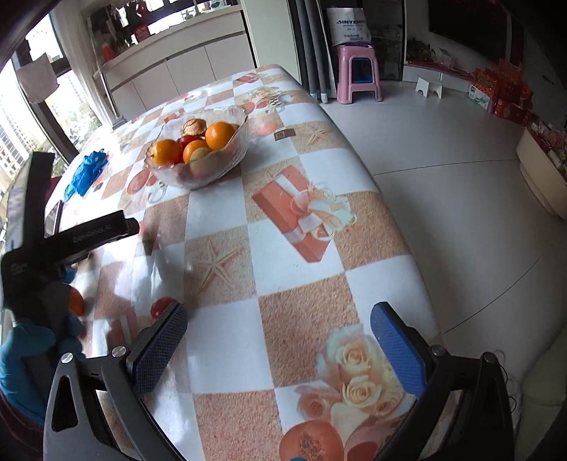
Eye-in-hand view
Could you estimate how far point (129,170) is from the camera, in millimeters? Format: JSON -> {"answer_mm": 291}
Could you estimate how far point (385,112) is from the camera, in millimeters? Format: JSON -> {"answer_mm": 1216}
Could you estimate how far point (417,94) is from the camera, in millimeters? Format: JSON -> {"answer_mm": 1386}
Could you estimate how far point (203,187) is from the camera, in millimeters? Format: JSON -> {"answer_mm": 225}
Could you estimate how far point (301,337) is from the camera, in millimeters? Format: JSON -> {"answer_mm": 133}
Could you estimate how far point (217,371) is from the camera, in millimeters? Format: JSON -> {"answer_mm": 129}
